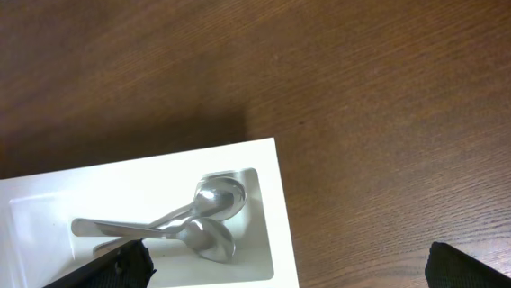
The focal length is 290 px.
Along the camera's viewing axis, the utensil at pixel column 219, row 202 is 27.2 centimeters out.
From the fingertips, the distance to the spoon at pixel column 202, row 232 comes to 20.4 centimeters.
Measured against the claw, the utensil at pixel column 219, row 202 lies left.
